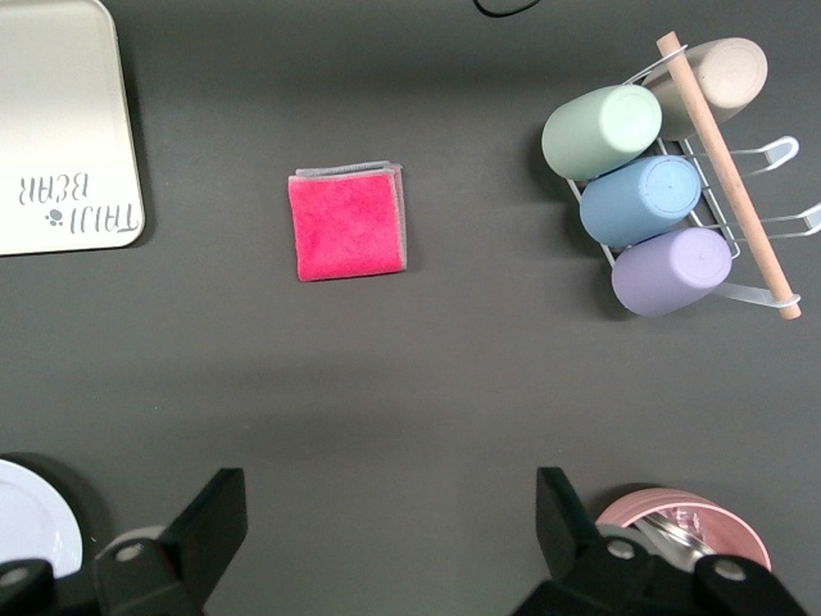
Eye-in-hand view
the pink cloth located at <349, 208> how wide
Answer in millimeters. approx. 119mm
